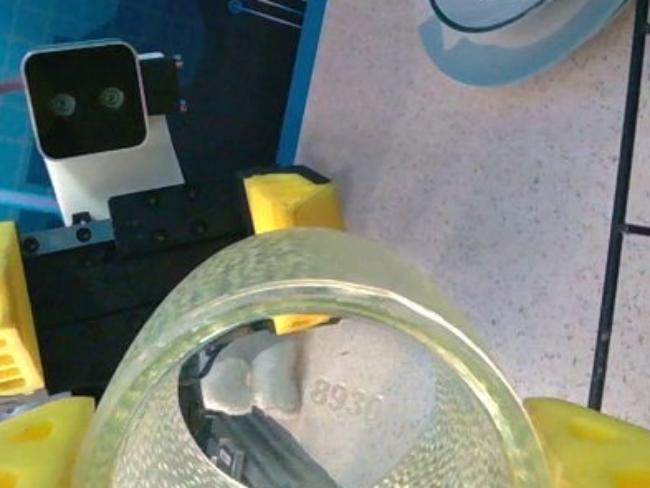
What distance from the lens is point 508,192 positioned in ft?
1.564

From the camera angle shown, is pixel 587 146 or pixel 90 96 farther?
pixel 587 146

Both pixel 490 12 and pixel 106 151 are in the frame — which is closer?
pixel 106 151

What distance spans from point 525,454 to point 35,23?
2.524 ft

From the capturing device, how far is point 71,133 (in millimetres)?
236

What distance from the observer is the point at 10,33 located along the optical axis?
0.697 m

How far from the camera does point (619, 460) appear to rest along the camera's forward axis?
7.5 centimetres

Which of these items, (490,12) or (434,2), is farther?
(434,2)

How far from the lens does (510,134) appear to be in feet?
1.583

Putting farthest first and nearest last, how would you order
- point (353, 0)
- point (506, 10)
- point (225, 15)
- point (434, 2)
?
point (225, 15) → point (353, 0) → point (434, 2) → point (506, 10)

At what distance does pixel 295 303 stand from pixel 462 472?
0.154 feet

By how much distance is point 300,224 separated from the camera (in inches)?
7.58

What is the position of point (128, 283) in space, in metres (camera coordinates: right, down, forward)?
(-0.075, 0.015, 0.247)

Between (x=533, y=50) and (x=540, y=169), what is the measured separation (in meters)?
0.083

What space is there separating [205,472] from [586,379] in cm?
33.6

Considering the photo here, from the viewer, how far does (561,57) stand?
16.43 inches

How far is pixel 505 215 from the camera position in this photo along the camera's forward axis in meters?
0.477

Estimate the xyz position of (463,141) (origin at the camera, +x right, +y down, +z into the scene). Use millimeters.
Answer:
(113, -84, 528)

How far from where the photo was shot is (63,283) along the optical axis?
0.242 meters

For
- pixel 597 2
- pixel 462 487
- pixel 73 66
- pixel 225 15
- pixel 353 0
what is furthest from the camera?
pixel 225 15

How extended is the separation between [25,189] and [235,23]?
0.330m

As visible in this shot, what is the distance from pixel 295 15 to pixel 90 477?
0.843 meters

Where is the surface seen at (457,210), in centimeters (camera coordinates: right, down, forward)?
(10.6, -2.7, 52.3)
